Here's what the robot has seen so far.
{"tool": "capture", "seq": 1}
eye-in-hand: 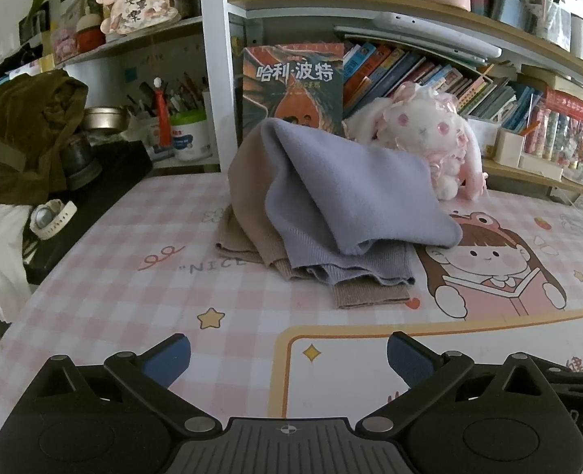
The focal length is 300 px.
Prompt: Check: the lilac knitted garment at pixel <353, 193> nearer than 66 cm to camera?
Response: Yes.

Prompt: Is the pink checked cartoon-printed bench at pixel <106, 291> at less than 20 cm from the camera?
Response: No.

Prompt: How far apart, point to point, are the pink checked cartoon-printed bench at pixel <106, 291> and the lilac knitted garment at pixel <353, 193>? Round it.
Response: Approximately 29 cm.

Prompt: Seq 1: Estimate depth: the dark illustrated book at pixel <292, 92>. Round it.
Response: Approximately 44 cm.

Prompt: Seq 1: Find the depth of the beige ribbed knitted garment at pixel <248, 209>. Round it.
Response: Approximately 35 cm.

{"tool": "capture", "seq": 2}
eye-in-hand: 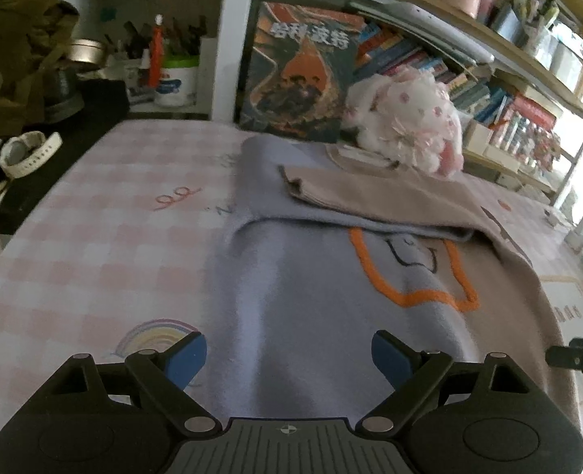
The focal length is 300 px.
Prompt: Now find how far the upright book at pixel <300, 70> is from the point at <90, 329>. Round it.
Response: Approximately 45 cm.

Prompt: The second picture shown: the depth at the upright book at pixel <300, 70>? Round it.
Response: Approximately 44 cm.

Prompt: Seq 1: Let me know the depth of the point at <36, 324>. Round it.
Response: Approximately 25 cm.

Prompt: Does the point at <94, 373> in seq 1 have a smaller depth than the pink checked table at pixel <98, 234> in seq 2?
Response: Yes.

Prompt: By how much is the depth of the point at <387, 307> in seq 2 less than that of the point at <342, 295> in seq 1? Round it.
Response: 4 cm.

